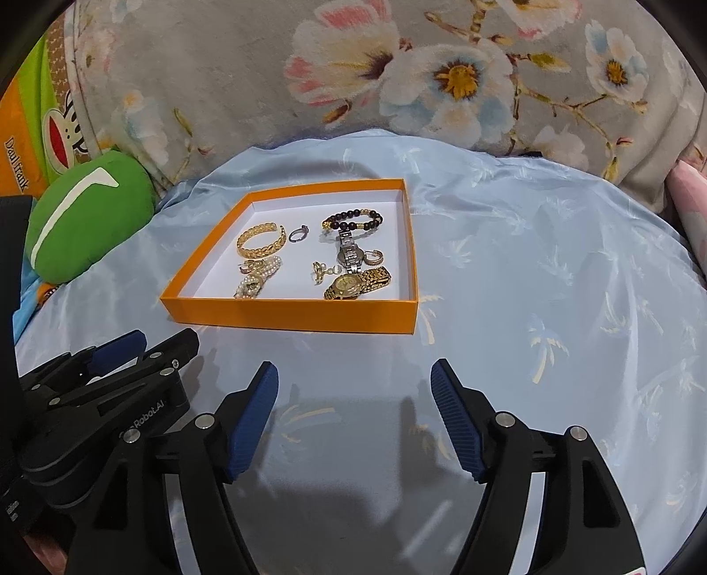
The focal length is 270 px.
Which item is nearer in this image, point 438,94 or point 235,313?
point 235,313

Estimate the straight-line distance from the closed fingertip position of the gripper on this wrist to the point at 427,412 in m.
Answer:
0.05

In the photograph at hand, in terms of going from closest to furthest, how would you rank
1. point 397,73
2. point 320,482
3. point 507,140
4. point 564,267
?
point 320,482
point 564,267
point 397,73
point 507,140

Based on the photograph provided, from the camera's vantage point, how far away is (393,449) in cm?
12.5

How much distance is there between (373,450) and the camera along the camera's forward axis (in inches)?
4.92

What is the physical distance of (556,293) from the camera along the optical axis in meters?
0.19

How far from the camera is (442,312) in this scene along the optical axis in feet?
0.63

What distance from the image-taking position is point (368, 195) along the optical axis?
1.047 ft

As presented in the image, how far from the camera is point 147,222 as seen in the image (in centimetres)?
42.2

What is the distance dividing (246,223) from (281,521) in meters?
0.33

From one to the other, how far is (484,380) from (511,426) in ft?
0.28

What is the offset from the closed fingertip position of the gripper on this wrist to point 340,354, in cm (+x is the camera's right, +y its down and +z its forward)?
(-1.0, 0.0, 4.5)

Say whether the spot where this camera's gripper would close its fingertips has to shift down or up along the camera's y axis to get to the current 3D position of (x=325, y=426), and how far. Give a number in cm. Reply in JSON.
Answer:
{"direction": "down", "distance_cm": 3.4}

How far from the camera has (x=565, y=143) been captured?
31.6 cm

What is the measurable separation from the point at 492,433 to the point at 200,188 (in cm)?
54.2

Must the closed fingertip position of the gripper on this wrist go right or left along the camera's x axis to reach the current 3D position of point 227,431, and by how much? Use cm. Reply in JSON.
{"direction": "left", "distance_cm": 4.0}

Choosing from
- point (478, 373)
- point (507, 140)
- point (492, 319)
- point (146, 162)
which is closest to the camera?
point (478, 373)

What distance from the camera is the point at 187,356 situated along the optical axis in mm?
133

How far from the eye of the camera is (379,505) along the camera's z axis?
4.03 inches

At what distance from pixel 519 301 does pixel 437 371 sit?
0.416 feet

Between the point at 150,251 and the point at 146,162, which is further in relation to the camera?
the point at 146,162

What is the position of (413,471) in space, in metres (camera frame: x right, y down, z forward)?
(0.029, 0.086, 0.114)

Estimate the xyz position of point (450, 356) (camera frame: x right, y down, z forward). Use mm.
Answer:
(60, 37, 164)

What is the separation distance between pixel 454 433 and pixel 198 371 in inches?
6.72

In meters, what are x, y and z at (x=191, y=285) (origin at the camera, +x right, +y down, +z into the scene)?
(-0.157, -0.011, 0.231)

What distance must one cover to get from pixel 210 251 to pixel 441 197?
0.27m

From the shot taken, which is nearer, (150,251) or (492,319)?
(492,319)
